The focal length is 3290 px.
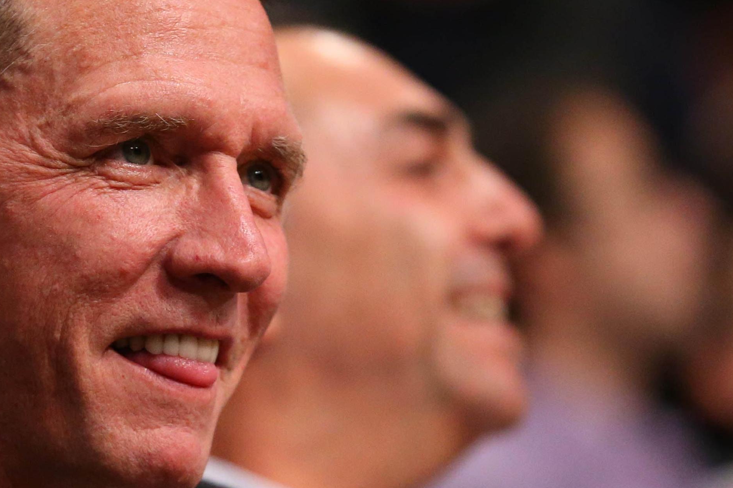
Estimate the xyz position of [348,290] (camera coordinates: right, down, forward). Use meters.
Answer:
(-0.02, 0.06, 4.35)

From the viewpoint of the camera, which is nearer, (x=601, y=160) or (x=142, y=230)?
(x=142, y=230)

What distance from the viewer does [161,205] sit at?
2520 millimetres

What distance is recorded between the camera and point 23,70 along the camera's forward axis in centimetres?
249

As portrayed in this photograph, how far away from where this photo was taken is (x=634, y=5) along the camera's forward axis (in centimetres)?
997

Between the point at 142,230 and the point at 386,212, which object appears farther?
the point at 386,212

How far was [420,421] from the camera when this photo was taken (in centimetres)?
434

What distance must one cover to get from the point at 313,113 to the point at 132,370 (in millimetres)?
1929

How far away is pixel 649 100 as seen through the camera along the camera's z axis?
10078 mm

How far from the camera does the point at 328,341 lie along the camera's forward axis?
4.35m

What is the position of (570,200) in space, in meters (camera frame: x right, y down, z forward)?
(0.46, -0.10, 7.49)

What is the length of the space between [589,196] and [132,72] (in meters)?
5.11

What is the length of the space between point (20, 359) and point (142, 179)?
0.17m

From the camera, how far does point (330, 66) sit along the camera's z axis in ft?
14.7

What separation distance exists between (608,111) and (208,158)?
5287 millimetres

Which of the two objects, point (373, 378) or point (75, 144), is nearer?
point (75, 144)

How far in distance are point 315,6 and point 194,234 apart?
557 centimetres

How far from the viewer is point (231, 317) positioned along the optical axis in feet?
8.57

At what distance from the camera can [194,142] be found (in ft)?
8.40

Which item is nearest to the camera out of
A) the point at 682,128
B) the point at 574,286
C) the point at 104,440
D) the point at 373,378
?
the point at 104,440

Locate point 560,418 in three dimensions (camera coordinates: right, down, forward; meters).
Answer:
(0.40, 0.36, 6.83)

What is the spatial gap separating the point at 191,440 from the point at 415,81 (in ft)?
7.05

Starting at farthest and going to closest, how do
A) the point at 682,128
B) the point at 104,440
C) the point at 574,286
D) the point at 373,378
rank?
the point at 682,128 → the point at 574,286 → the point at 373,378 → the point at 104,440
